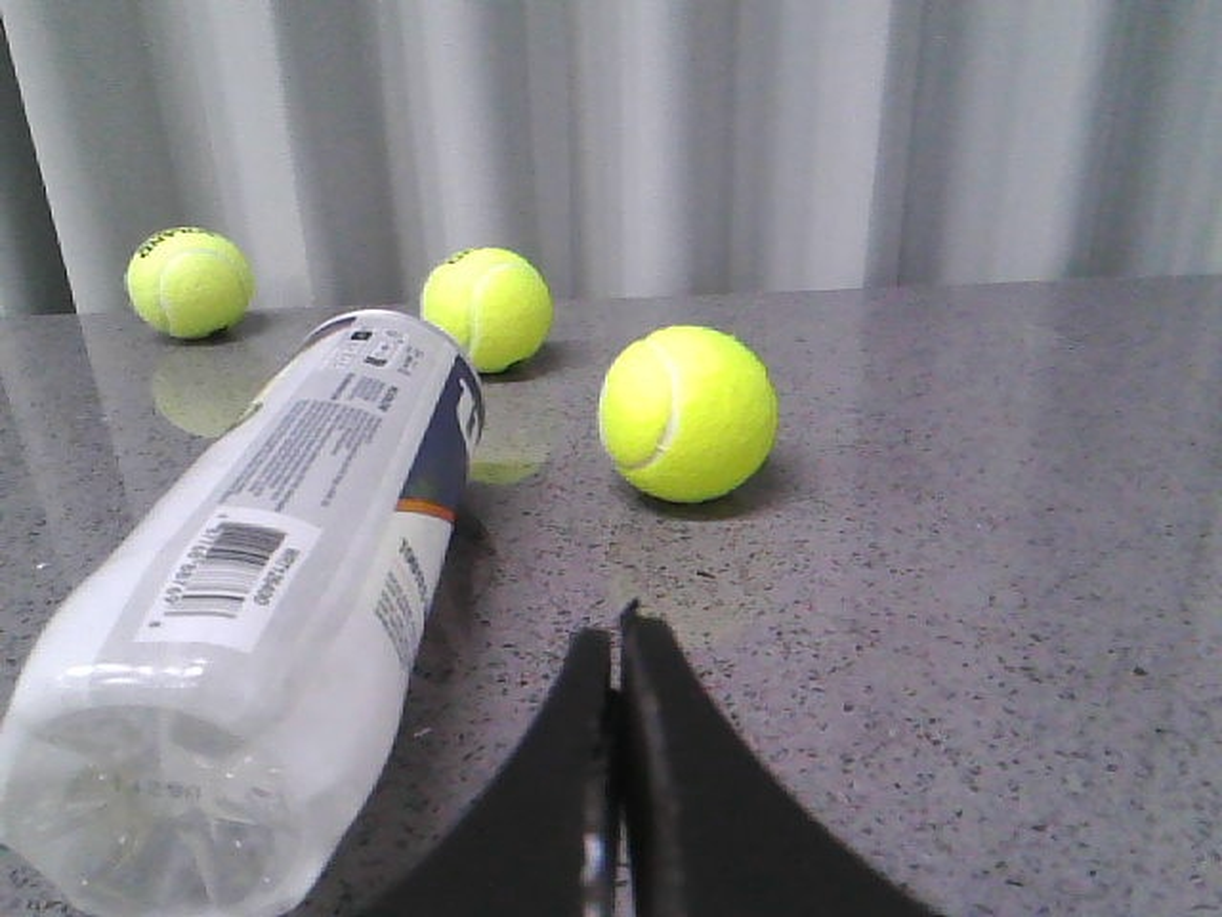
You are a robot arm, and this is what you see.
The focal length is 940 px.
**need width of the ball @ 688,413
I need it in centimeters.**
6.6 centimeters.

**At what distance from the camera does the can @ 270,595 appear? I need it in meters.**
0.187 meters.

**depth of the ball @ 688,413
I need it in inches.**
12.9 inches.

